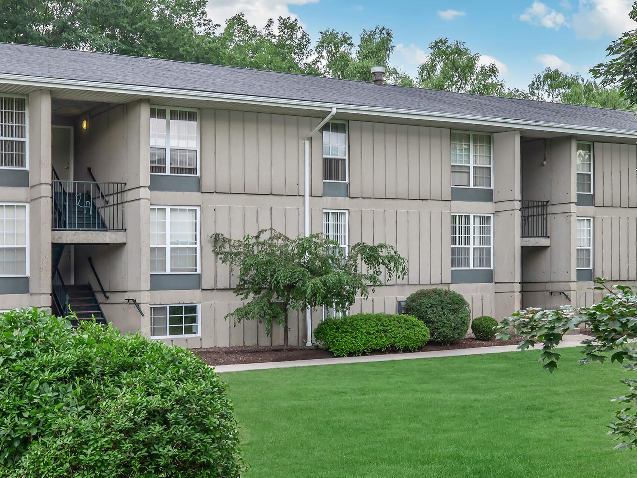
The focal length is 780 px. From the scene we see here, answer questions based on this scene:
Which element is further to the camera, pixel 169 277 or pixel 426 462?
pixel 169 277

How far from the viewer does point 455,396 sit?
468 inches

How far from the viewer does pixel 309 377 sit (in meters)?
14.3

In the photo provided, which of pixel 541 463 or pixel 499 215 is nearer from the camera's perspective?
pixel 541 463

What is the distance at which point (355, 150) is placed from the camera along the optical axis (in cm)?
2033

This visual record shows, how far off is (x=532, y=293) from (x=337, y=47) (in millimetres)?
24966

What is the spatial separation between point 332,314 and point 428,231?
11.9 ft

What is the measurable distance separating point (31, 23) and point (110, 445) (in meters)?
33.0

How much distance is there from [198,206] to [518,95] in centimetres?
3423

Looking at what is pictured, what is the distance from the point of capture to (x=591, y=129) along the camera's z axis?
22.1 metres

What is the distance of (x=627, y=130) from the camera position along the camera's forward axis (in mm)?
23218

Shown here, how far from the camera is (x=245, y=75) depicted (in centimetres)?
2126

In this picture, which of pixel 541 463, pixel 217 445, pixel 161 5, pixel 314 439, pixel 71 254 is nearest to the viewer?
pixel 217 445

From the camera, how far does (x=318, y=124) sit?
19.4 m

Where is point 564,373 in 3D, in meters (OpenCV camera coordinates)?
(4.57, 2.48, 14.15)

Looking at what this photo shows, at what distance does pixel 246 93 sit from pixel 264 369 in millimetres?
6747

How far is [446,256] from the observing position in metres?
21.3

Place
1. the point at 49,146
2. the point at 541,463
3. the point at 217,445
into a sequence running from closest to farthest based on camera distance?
1. the point at 217,445
2. the point at 541,463
3. the point at 49,146

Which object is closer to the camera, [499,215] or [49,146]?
[49,146]

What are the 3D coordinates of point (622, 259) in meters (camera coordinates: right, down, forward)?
(9.57, 0.65, 23.92)

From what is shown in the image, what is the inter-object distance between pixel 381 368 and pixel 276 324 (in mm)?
4289

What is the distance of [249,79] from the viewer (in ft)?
67.9

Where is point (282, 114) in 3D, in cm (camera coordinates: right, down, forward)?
(-89, -310, 1949)
